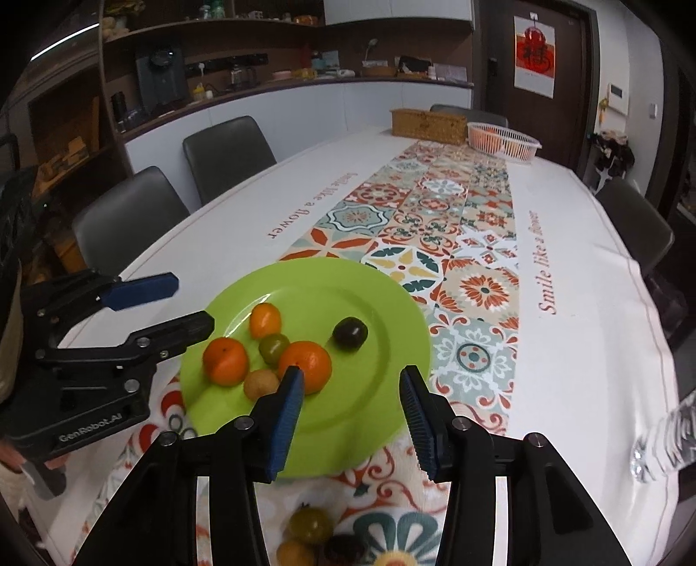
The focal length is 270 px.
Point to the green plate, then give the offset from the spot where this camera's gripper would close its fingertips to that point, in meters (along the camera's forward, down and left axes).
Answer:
(392, 305), offset (0.108, -0.031, -0.034)

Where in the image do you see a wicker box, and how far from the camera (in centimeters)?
[429, 126], 72.4 centimeters

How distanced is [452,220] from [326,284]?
227 mm

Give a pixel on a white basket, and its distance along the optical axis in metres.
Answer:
[505,140], 0.603 metres

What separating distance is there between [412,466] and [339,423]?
0.061 m

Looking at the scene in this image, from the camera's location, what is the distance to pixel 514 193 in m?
0.451

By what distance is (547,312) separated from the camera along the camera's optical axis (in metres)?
0.239

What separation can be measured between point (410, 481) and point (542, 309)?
0.225 meters

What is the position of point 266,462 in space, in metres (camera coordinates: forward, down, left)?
(0.061, 0.044, 0.023)

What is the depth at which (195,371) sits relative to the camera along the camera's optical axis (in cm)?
19.8

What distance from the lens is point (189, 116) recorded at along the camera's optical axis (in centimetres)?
69.8

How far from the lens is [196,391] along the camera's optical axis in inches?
7.25

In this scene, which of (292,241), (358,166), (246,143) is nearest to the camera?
(292,241)

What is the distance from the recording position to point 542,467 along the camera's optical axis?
0.048m

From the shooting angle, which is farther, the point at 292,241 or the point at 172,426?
the point at 292,241

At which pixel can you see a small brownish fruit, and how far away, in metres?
[260,384], 0.178 metres

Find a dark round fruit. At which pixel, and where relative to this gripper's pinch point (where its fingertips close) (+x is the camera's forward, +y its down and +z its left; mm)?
[350, 333], offset (81, -10, 2)

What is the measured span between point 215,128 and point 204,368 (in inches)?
40.30

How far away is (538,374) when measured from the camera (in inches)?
7.59

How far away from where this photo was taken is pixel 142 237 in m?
0.612

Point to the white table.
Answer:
(587, 305)

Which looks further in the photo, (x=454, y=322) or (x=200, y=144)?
(x=200, y=144)

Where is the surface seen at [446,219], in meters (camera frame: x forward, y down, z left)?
(0.373, -0.120, -0.141)
